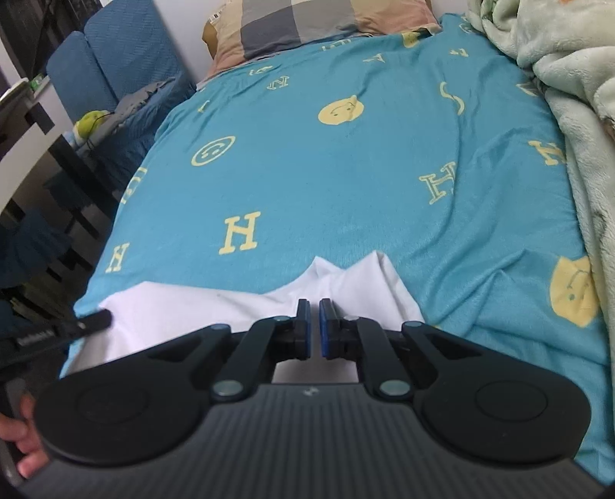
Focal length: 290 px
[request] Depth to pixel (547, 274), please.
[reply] 0.162 m
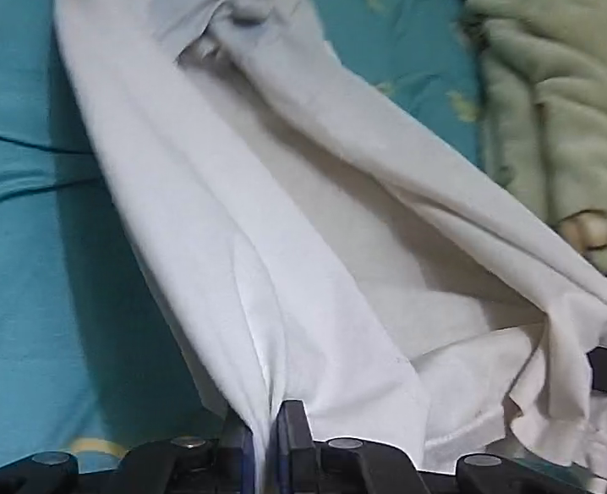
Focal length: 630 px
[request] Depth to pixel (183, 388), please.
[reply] 0.386 m
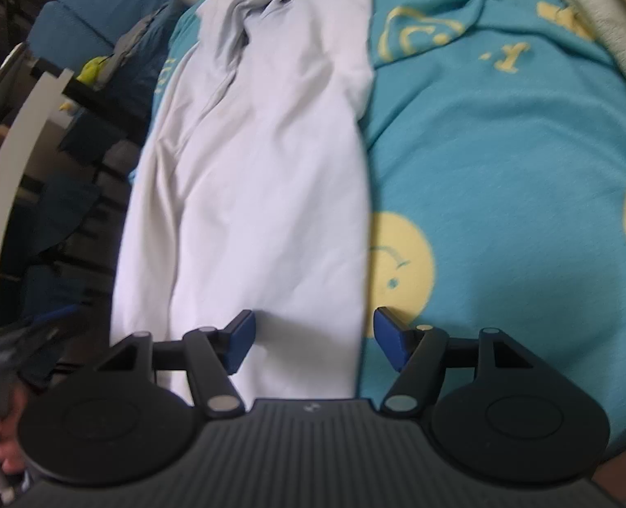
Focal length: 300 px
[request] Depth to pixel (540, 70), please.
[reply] 0.135 m
